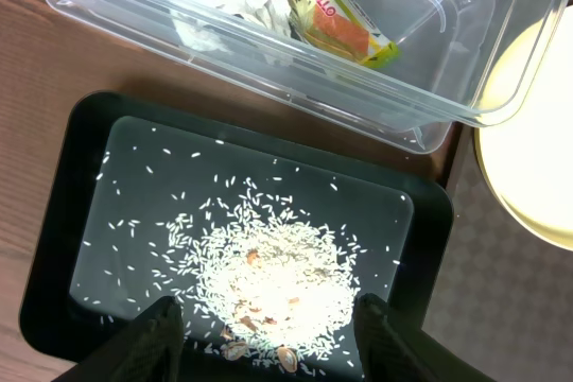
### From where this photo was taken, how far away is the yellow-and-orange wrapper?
around 25.2 centimetres

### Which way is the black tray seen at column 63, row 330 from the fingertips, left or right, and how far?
15.4 centimetres left

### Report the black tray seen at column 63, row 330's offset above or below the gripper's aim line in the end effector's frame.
13.8 centimetres down

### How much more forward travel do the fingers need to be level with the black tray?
around 11.7 centimetres

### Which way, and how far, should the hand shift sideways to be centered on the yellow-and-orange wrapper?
5.0 centimetres right

